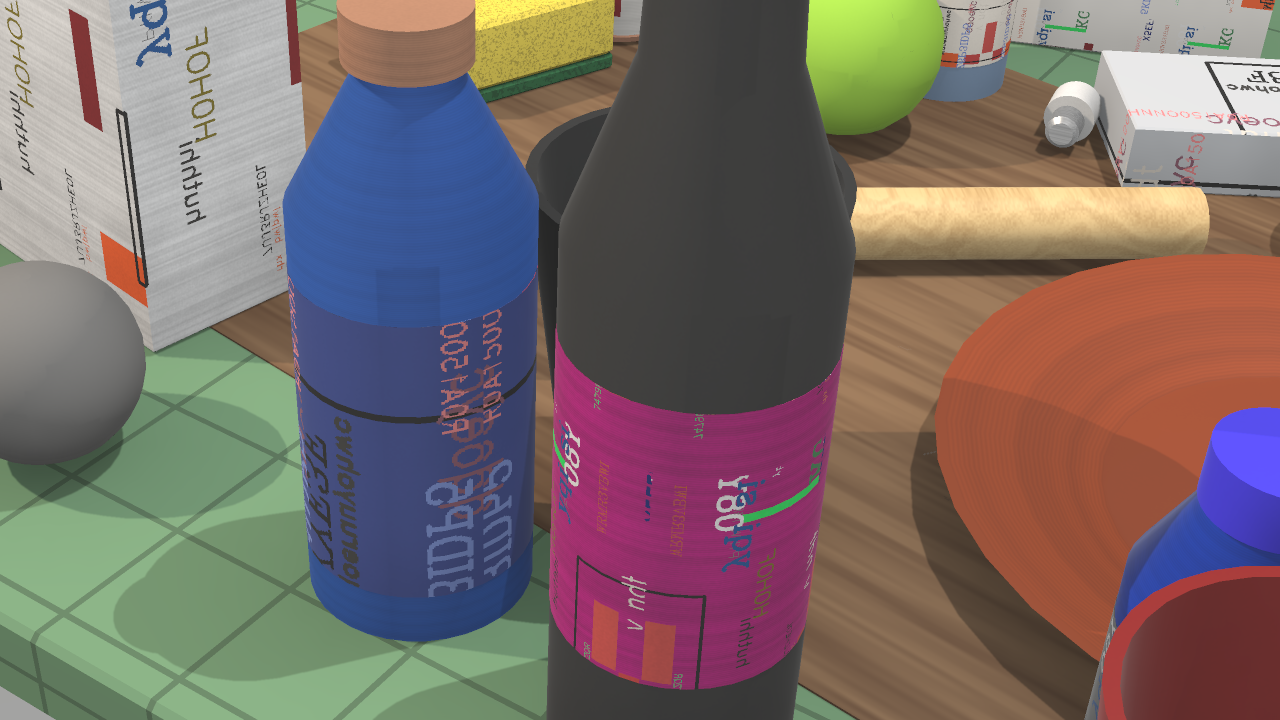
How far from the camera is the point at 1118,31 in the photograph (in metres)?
0.767

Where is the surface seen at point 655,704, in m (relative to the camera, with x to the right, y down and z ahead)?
(0.003, 0.076, 0.402)

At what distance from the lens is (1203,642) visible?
33.1 cm

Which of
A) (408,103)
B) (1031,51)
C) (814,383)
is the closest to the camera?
(814,383)

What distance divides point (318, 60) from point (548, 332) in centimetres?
30.4

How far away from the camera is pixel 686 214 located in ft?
1.111

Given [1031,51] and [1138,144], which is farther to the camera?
[1031,51]

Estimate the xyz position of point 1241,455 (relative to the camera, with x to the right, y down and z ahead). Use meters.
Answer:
(0.116, 0.018, 0.350)

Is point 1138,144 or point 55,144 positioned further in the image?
point 1138,144

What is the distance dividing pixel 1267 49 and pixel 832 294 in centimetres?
50.6

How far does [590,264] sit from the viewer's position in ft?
1.153

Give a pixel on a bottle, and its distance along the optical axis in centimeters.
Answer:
[414, 332], 41.0 centimeters

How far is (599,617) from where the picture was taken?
1.297ft

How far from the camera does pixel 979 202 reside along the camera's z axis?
61.3cm

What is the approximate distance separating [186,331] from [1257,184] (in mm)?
388

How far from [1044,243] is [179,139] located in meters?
0.285

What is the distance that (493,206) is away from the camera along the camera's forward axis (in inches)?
16.04

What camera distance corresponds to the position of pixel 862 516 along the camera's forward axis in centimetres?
51.3
